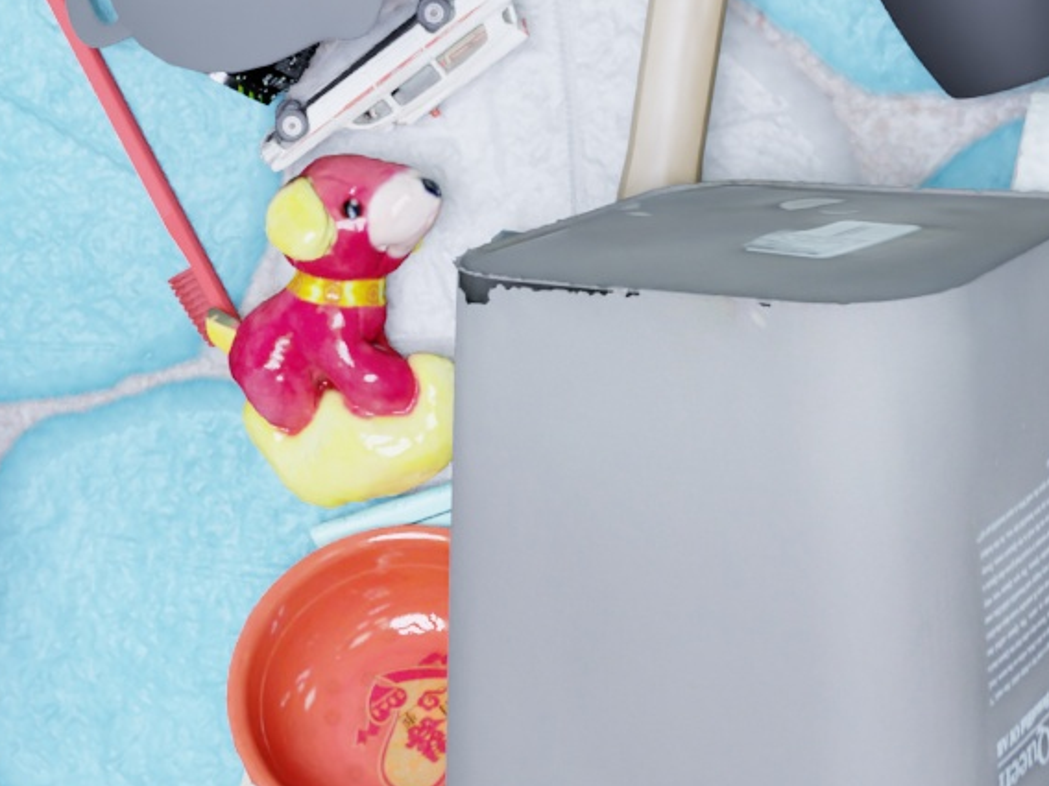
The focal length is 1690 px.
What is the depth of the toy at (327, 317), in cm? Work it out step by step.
Opposite edges: (329, 154), (329, 509)
Real size ≈ 13.5 cm
Size in the image = 509 - 154 = 355 px
Distance from the camera = focal length × real size / size in the image = 1690 × 13.5 / 355 = 64.3 cm
